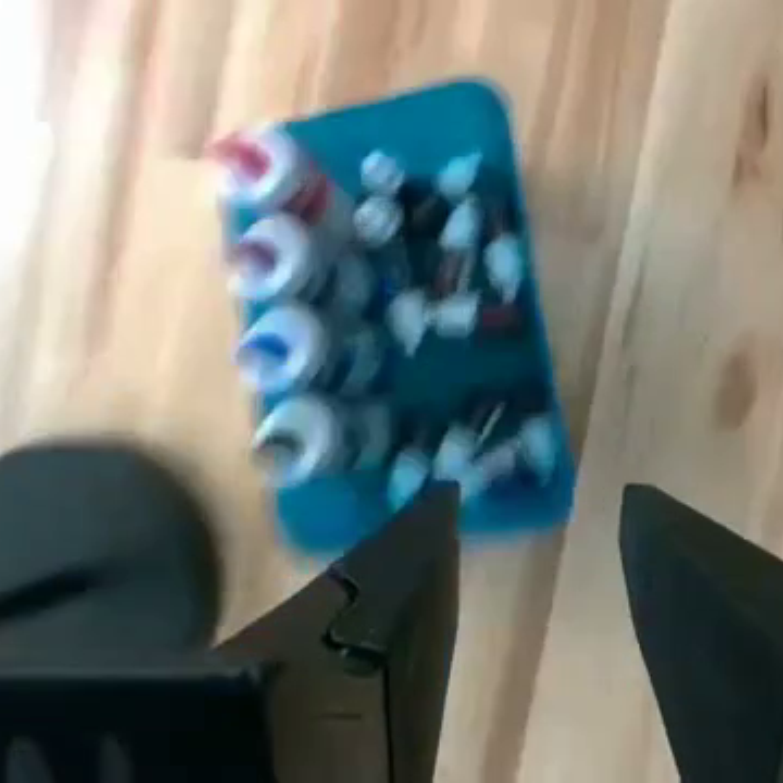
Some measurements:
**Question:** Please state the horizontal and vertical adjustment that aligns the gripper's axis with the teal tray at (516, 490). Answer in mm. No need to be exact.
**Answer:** 2 millimeters right, then 97 millimeters down

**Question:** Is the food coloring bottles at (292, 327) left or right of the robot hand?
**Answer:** left

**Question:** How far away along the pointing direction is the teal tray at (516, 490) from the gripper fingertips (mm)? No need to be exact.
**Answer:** 198 millimeters

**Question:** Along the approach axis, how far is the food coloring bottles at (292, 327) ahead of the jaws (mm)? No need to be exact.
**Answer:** 159 millimeters

